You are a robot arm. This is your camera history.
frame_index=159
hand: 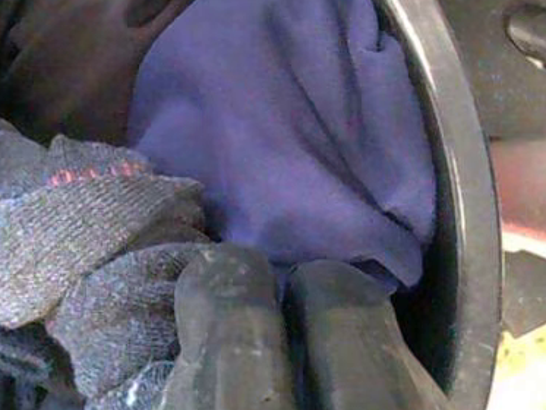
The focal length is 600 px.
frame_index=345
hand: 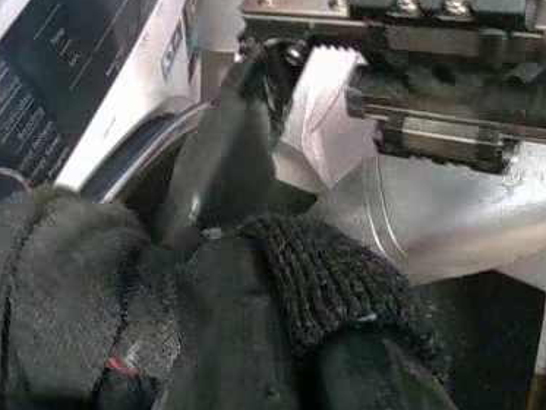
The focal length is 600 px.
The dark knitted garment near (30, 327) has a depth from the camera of 10 centimeters.
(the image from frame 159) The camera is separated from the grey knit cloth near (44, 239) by 10 centimeters.
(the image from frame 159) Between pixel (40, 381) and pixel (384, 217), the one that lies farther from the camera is pixel (384, 217).
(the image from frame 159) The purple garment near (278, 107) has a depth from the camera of 15 centimeters.
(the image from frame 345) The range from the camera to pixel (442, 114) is 15 centimeters.
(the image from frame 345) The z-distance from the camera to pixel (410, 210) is 33 centimeters.
